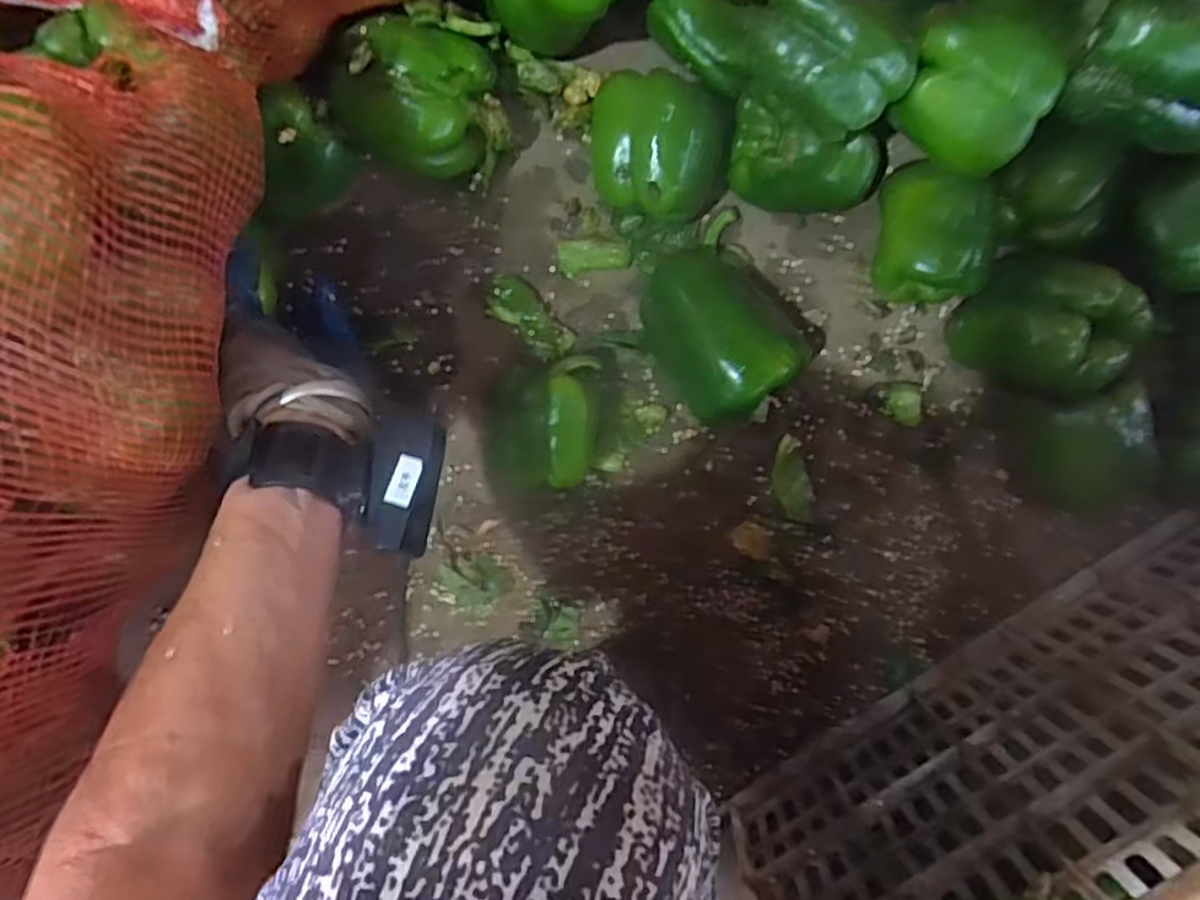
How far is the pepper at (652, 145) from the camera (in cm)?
49.2
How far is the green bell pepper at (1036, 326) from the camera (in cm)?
48.0
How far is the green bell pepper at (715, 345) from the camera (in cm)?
50.1
